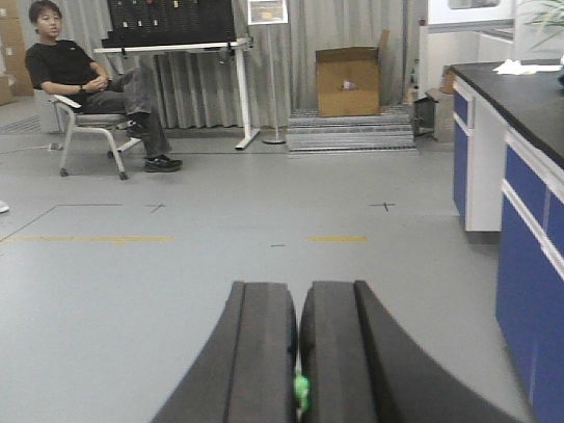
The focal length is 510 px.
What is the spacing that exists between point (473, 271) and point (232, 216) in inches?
51.44

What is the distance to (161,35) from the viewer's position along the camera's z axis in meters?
3.962

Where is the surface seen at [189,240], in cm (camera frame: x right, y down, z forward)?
(-45.3, 14.2, 255.3)

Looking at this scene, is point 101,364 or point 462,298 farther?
point 462,298

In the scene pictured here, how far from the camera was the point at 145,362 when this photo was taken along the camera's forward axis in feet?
5.547

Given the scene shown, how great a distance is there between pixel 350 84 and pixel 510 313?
2859 millimetres

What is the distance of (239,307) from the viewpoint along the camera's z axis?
0.351ft

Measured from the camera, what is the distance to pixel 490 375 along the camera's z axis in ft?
4.925

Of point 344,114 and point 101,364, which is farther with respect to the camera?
point 344,114

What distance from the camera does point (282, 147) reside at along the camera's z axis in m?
4.176

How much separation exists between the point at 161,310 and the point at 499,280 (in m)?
1.194

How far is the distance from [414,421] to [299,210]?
2.768 metres

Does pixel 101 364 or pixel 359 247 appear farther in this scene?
pixel 359 247

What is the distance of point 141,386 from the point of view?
1.585 m

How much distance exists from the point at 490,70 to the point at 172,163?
2.316m

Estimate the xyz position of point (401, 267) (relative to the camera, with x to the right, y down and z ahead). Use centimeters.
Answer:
(49.8, 23.4, 214.3)

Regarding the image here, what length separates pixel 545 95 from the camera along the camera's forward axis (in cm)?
150.0

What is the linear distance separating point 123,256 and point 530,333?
5.876 ft

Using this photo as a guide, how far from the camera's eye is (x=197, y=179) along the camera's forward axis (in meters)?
3.485

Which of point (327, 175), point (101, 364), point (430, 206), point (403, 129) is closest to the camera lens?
point (101, 364)

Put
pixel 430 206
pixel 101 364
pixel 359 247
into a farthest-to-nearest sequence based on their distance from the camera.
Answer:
pixel 430 206 → pixel 359 247 → pixel 101 364

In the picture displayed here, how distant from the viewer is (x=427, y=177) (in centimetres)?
320.4

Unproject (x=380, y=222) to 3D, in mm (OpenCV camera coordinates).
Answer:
(500, 58, 2591)
